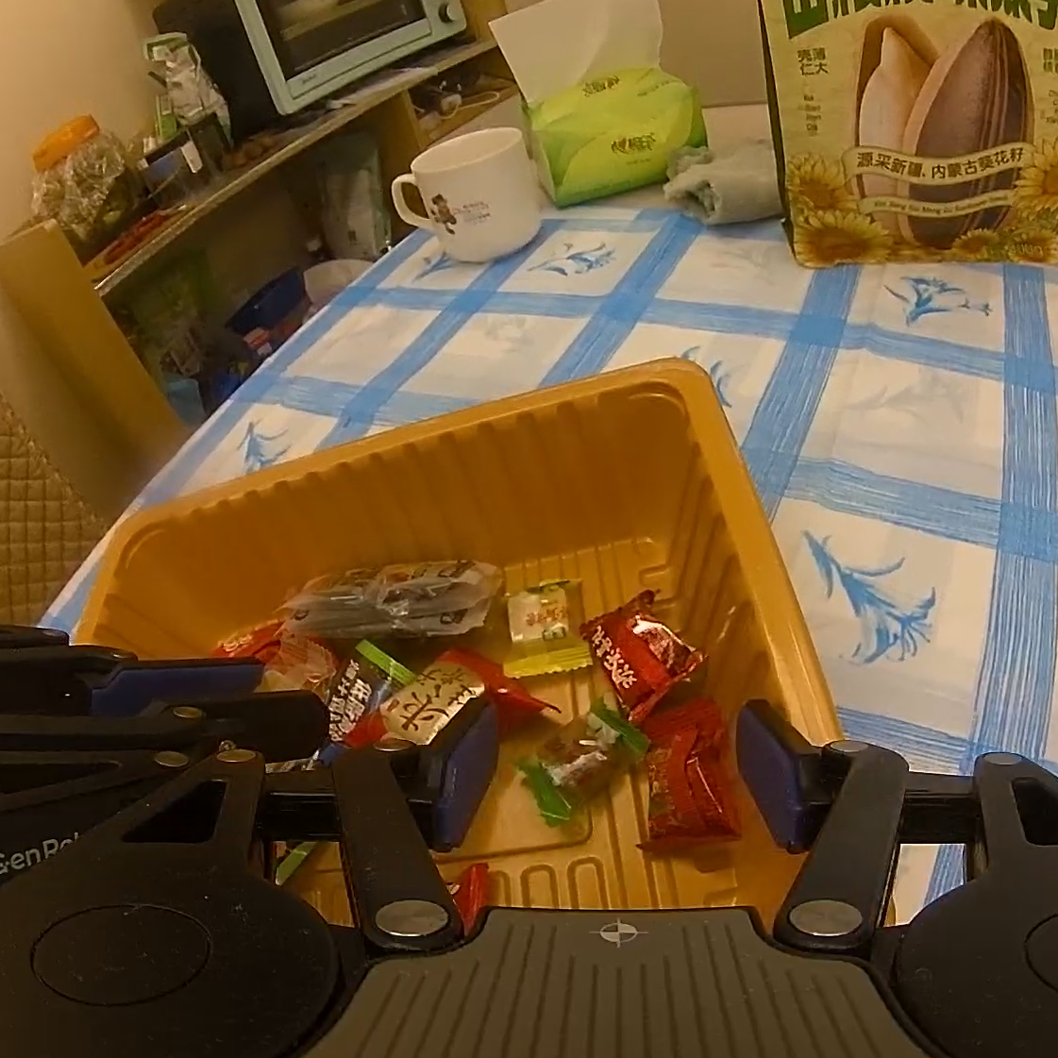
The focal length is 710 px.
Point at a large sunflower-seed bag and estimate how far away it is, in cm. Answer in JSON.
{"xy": [920, 18], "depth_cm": 26.8}
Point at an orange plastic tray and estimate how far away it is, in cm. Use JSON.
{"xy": [616, 482], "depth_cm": 27.5}
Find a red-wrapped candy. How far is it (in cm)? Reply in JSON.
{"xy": [637, 652], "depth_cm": 23.8}
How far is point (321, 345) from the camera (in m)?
0.46
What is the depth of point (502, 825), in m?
0.22
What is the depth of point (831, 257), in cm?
40.1
